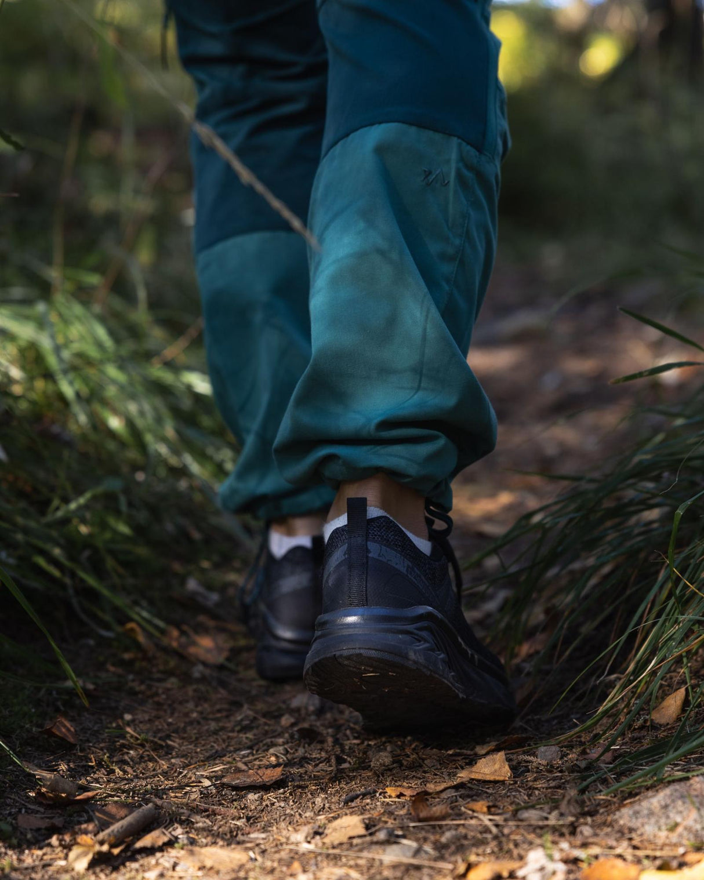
> Estimate the camera's range to the black sneaker at [399, 633]. Use inches. A rough figure will do.
~37 inches
> How far does the black heel pull tab extend at its longest? Use inches. A rough figure will do.
~3 inches
